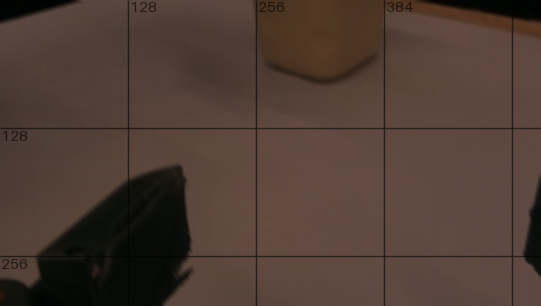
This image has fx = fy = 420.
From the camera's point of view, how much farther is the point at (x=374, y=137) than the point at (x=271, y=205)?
3.8cm

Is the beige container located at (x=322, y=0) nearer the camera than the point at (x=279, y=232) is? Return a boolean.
False

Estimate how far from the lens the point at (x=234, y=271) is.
19.2cm

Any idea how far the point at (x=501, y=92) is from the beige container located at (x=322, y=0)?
14.3cm

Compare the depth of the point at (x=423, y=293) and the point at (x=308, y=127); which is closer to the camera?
The point at (x=423, y=293)

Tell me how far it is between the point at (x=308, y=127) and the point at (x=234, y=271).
12.0cm

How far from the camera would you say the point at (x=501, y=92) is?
29.0cm

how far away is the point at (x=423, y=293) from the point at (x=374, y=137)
11.6cm

